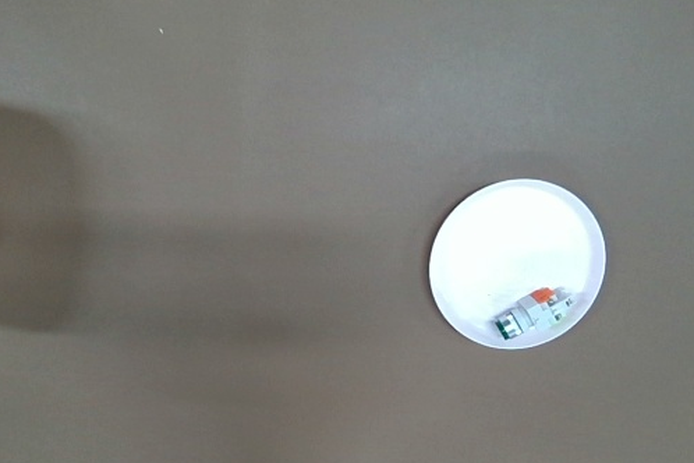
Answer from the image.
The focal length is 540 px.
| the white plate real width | 186 millimetres |
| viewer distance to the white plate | 580 millimetres |
